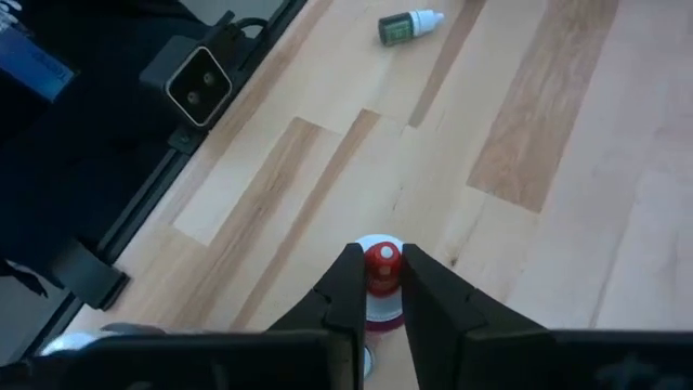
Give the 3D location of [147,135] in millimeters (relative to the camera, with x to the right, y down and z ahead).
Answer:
(-157, -48, 275)

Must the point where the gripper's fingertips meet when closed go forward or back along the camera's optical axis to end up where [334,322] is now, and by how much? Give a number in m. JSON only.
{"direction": "back", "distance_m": 0.048}

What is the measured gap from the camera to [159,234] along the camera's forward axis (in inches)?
9.46

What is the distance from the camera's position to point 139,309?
22.2 cm

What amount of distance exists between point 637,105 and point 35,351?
41.6cm

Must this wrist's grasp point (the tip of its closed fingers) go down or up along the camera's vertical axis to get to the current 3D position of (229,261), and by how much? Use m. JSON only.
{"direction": "down", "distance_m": 0.023}

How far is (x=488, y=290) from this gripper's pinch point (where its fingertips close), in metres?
0.117

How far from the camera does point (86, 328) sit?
0.222 m

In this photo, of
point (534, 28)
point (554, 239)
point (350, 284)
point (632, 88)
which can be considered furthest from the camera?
point (534, 28)

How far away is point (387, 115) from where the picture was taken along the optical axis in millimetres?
251

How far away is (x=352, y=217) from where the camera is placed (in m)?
0.225

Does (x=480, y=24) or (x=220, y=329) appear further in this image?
(x=480, y=24)

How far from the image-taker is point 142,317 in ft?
0.719

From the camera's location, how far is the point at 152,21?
1.996 ft

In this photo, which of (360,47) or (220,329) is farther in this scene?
(360,47)

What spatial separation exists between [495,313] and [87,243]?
27.2cm

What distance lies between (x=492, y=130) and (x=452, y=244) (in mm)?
84

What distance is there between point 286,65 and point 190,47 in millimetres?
76

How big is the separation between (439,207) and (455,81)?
0.098 m

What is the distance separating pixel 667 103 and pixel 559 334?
0.895 ft

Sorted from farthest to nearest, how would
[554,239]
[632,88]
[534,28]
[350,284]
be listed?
[534,28] → [632,88] → [554,239] → [350,284]

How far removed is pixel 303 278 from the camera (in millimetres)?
214

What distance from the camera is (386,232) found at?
0.218 meters

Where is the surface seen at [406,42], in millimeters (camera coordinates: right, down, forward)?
(46, -120, 274)

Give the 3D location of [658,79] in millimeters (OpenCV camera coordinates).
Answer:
(207, -78, 231)

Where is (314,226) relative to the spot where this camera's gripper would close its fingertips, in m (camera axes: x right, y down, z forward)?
(-0.032, 0.001, 0.117)

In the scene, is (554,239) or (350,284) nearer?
(350,284)
